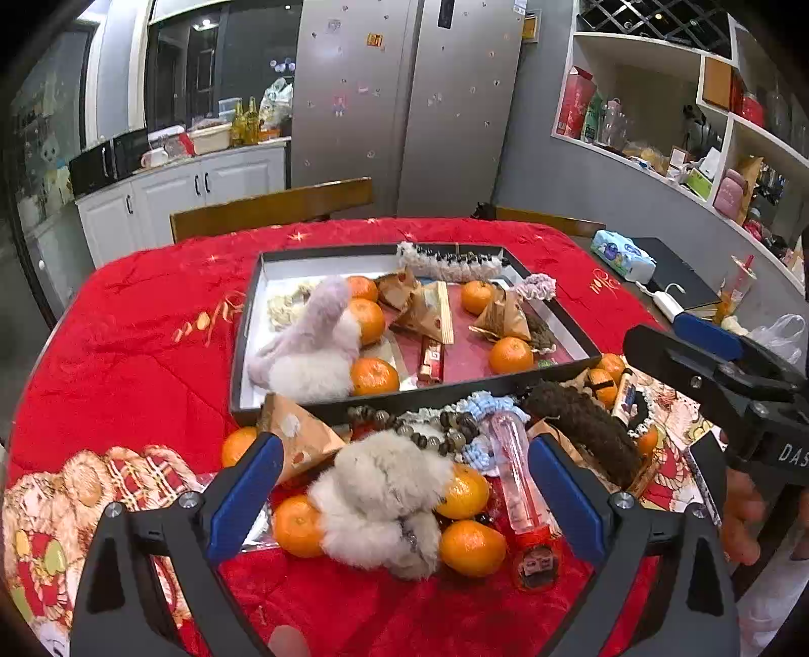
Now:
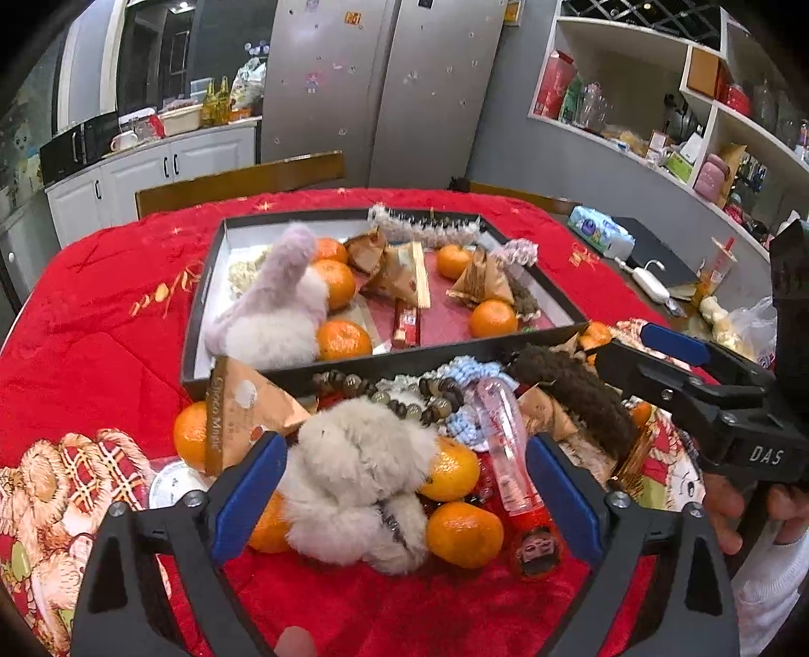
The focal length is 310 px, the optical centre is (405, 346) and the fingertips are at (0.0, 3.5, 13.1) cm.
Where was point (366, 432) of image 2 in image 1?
[391, 461]
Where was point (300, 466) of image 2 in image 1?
[336, 486]
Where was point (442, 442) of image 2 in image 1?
[456, 469]
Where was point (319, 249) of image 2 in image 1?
[352, 289]
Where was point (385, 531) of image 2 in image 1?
[404, 542]
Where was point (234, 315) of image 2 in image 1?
[277, 352]
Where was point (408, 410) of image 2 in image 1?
[428, 442]
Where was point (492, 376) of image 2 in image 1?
[506, 410]
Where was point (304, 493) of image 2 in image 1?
[338, 508]
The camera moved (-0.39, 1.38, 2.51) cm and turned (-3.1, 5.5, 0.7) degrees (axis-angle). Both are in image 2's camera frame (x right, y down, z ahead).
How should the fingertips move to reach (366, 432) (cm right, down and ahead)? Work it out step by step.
Same point in image 1: (391, 461)
Lens distortion: too large to triangulate
Estimated depth ≈ 12.5 cm
Right of the camera = (x - centre x) · depth / focal length = (366 - 405) · 12.5 / 310 = -1.6 cm
Down from the camera = (y - centre y) · depth / focal length = (432 - 346) · 12.5 / 310 = 3.5 cm
Offset = (right, down, depth) - fingertips = (-1.6, 3.5, 12.5) - (0.0, 3.5, 13.1) = (-1.6, 0.0, -0.6) cm
Is that point where the fingertips would close? yes
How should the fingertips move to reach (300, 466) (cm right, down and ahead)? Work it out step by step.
Same point in image 1: (336, 486)
Lens distortion: small
Without the rotation = (336, 486) rotated by (3.1, -5.5, -0.7) degrees = (308, 471)
Disparity in x = 308 - 300 = 8 px, too small to triangulate
Estimated depth ≈ 11.3 cm
Right of the camera ≈ -4.2 cm
Down from the camera ≈ 4.8 cm
Offset = (right, down, depth) - fingertips = (-4.2, 4.8, 11.3) - (0.0, 3.5, 13.1) = (-4.2, 1.3, -1.8) cm
Is that point where the fingertips would close? maybe
